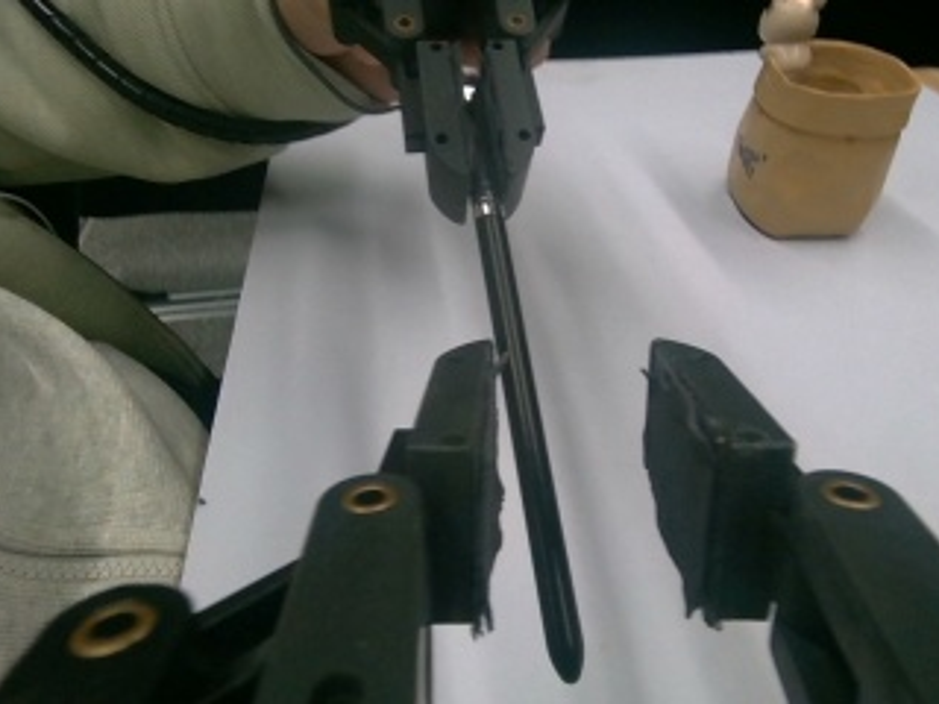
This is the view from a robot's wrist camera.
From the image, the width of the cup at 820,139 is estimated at 0.074 metres.
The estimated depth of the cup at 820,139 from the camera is 0.293 metres.
